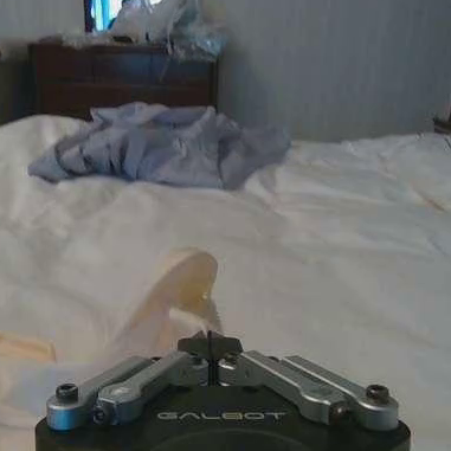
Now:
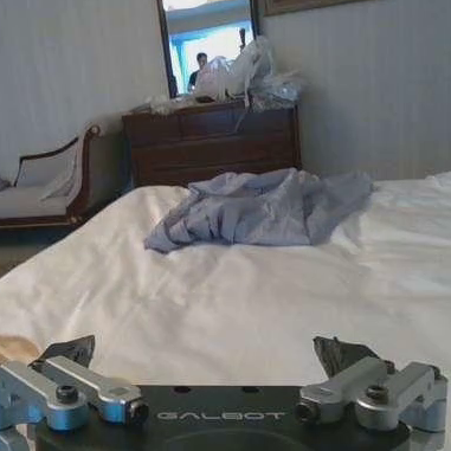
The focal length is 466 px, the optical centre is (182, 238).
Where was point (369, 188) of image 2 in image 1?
[287, 143]
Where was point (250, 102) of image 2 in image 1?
[171, 49]
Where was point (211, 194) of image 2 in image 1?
[116, 124]
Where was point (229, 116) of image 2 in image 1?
[147, 62]
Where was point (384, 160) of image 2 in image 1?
[295, 132]
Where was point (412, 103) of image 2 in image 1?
[328, 79]
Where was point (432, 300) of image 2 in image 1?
[355, 252]
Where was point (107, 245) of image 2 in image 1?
out of view
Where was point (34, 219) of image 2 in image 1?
out of view
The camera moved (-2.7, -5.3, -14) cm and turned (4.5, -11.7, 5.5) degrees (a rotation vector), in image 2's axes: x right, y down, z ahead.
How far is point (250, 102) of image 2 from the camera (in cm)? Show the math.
Match in image 1: (171, 49)
Lens distortion: small
Corrected for the turn = (171, 49) rotated by (-4.5, 11.7, -5.5) degrees = (250, 86)
Shift in y = 86 - 102 = -16 px
Pixels from centre = 86 - 238 = -152 px
Depth = (focal length · move down - pixels from centre · move ahead) / shift = (466 · (-5.3) - (-152) · (-14)) / (-16) = (-2469.8 - 2128) / (-16) = -4597.8 / (-16) = 287.4 cm
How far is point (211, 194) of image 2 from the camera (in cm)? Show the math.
Match in image 1: (116, 124)
Lens distortion: small
Corrected for the turn = (116, 124) rotated by (-4.5, 11.7, -5.5) degrees = (203, 165)
Shift in y = 165 - 194 = -29 px
Pixels from centre = 165 - 238 = -73 px
Depth = (focal length · move down - pixels from centre · move ahead) / shift = (466 · (-5.3) - (-73) · (-14)) / (-29) = (-2469.8 - 1022) / (-29) = -3491.8 / (-29) = 120.4 cm
